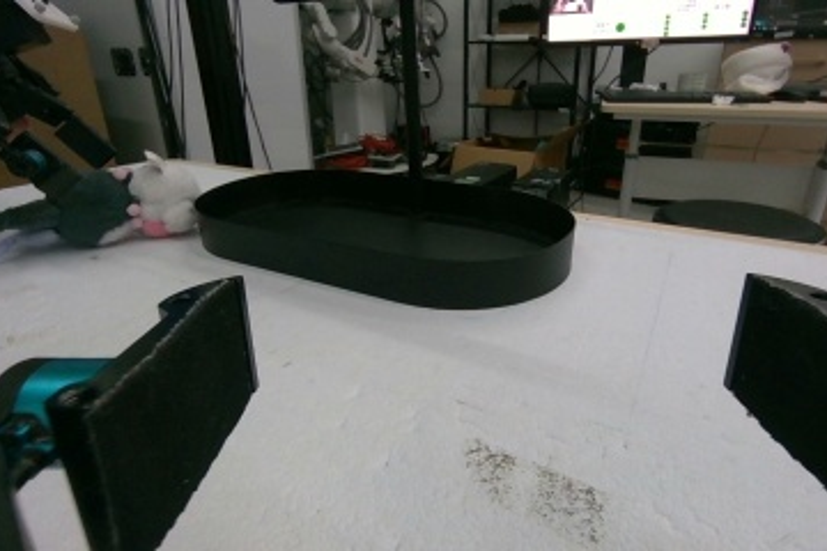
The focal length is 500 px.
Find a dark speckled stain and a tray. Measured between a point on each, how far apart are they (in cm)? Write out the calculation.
Dark speckled stain: at (531, 490), depth ≈ 16.5 cm
Tray: at (336, 228), depth ≈ 40.7 cm
Gap in the image plane ≈ 15.7 cm
Depth gap = 40.7 − 16.5 = 24.2 cm
Total distance = √(gap in the image plane² + depth gap²) = √(15.7² + 24.2²) = 28.8 cm
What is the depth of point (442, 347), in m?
0.246
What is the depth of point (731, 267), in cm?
33.2
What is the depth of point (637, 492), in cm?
16.3
